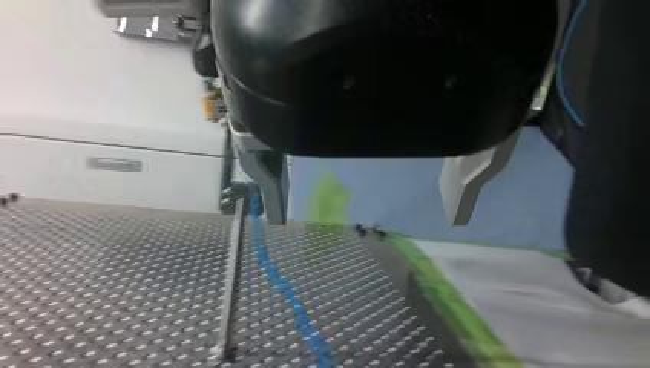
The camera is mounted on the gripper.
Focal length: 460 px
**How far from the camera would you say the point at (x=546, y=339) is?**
447mm

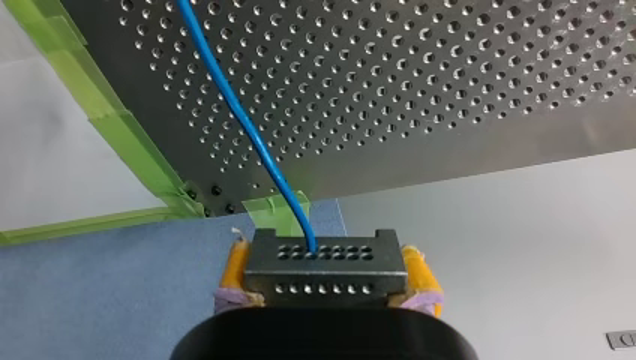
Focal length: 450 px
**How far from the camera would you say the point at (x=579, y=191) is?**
784mm

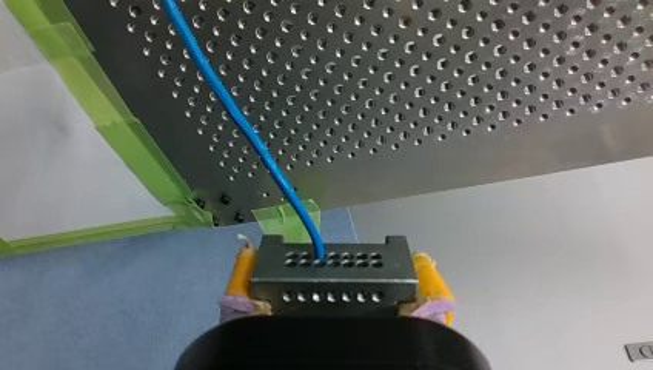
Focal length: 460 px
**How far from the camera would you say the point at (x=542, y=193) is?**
799mm

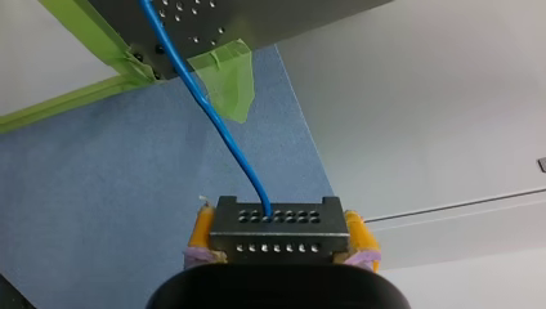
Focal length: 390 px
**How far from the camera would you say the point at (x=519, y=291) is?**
888mm

